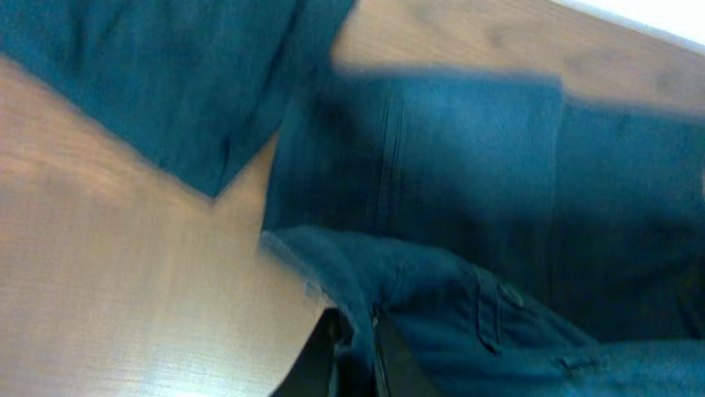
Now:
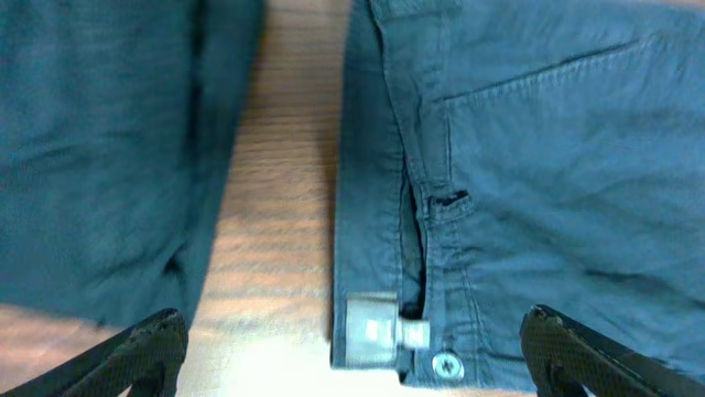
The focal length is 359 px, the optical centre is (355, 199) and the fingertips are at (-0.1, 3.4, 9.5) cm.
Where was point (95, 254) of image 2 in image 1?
[180, 117]
